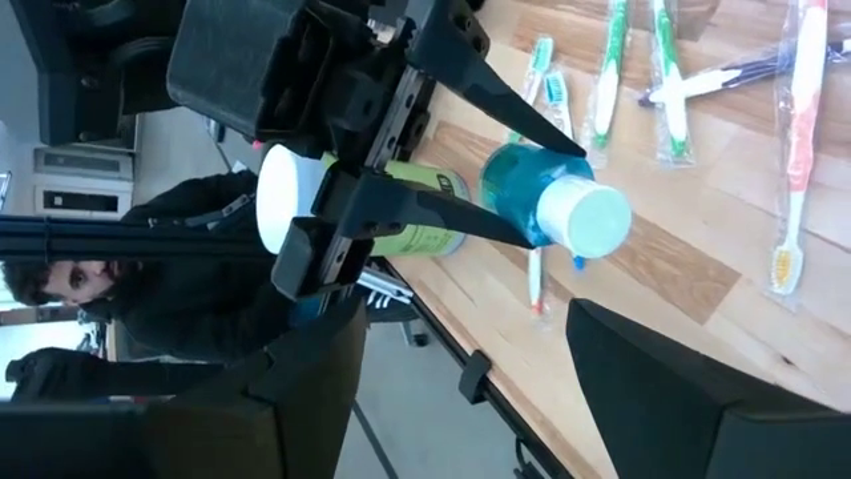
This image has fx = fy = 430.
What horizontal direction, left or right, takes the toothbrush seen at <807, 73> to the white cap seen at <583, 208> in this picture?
left

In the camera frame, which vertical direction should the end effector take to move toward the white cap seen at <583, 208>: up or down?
up

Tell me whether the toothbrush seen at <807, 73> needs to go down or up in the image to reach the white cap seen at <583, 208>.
down

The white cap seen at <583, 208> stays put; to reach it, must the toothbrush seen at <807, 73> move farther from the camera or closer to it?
closer

